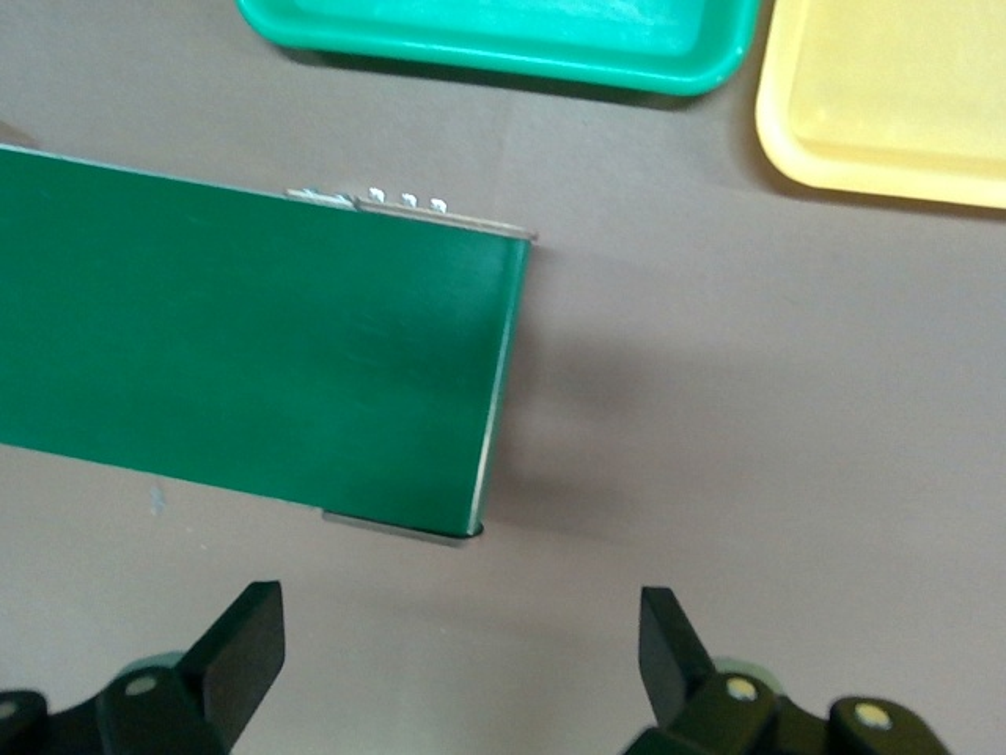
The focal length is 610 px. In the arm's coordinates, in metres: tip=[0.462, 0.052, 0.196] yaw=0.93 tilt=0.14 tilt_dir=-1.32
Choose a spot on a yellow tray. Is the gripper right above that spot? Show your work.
Yellow tray: pixel (882, 93)
Going straight down, the gripper lands at: (514, 406)
Gap right in the picture ≈ 0.186 m
Gap up in the picture ≈ 0.166 m
Picture right, in the arm's axes = (cos(yaw), sin(yaw)) = (cos(0.93), sin(0.93)) = (0.598, 0.802)
Picture up, in the arm's axes = (-sin(yaw), cos(yaw)) = (-0.802, 0.598)
Move = gap right * picture right + gap up * picture up = 0.186 * (0.598, 0.802) + 0.166 * (-0.802, 0.598) = (-0.022, 0.248) m
Goal = tip + move = (0.462, 0.052) + (-0.022, 0.248) = (0.440, 0.300) m
Length of the move = sqrt((-0.022)^2 + 0.248^2) = 0.249 m
Lined up (within 0.02 m)? 0.249 >= 0.02, so no
